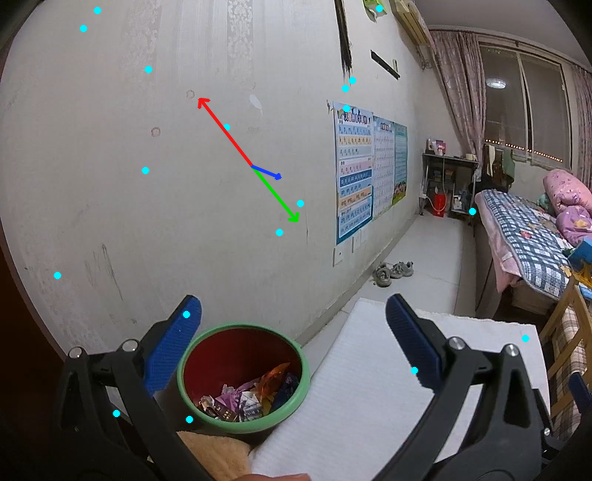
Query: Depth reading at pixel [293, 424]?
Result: About 26.2cm.
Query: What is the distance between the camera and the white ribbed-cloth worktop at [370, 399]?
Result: About 29.0cm.
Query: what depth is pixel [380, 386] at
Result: About 31.1cm.
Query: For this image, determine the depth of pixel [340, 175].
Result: About 87.3cm.
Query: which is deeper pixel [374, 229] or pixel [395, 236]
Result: Pixel [395, 236].
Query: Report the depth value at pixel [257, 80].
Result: About 48.7cm.
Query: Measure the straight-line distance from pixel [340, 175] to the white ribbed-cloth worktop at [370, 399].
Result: About 77.6cm.
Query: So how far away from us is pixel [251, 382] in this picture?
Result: About 47.5cm.
